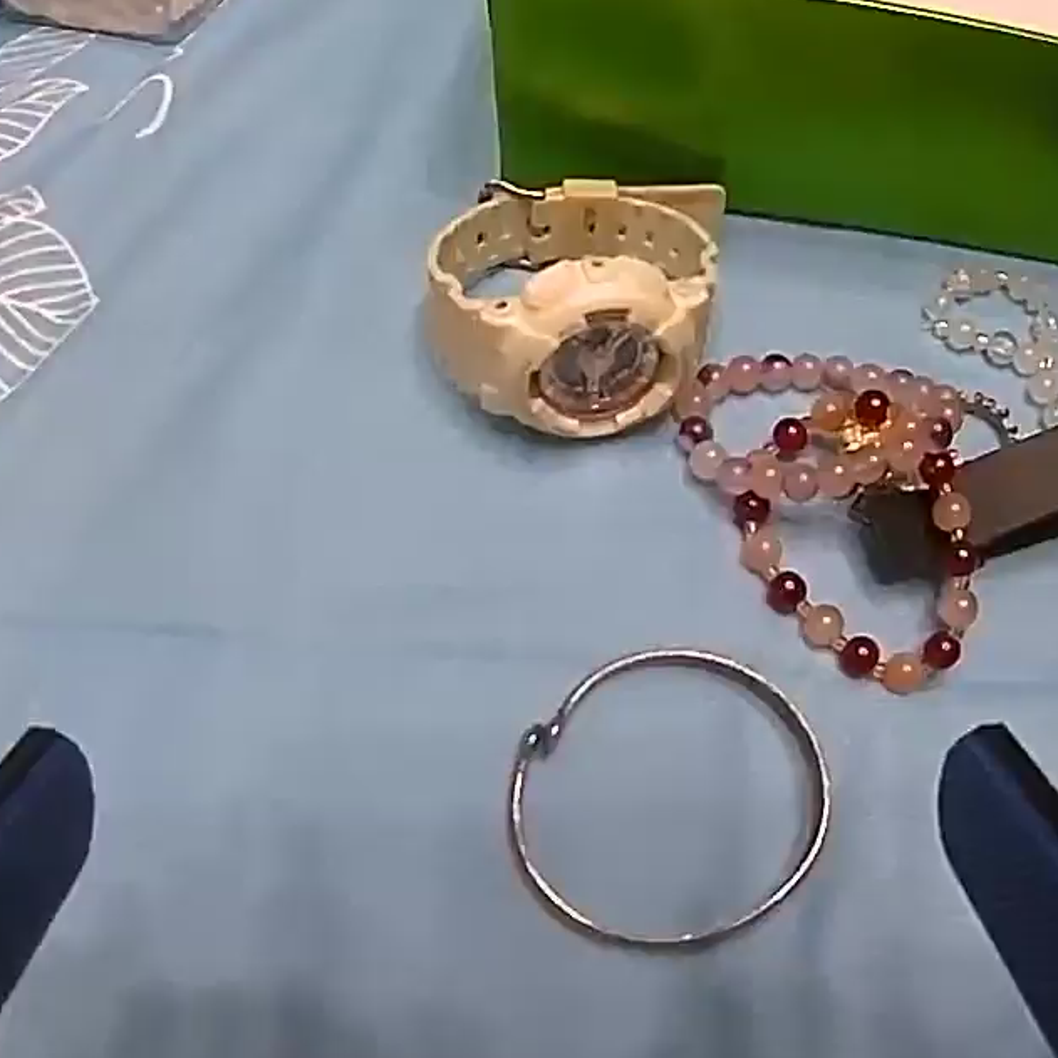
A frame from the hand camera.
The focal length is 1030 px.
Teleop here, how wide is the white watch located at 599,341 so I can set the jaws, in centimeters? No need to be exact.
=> Maybe 6 cm.
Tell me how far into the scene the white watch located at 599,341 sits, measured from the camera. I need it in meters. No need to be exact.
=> It's about 0.21 m away.
